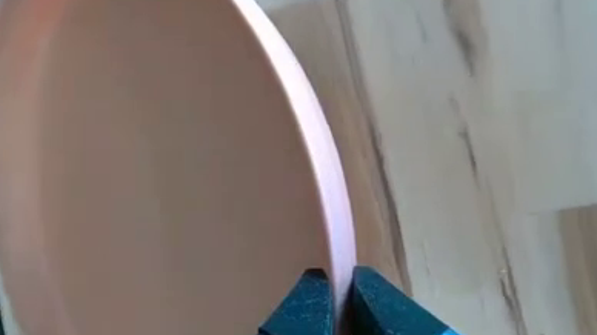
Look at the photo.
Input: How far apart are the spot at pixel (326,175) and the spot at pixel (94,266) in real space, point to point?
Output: roughly 0.110 metres
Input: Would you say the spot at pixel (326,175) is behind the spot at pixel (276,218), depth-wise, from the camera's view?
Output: no
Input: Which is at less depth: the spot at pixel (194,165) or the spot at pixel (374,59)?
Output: the spot at pixel (194,165)
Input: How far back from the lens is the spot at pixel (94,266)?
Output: roughly 0.173 metres
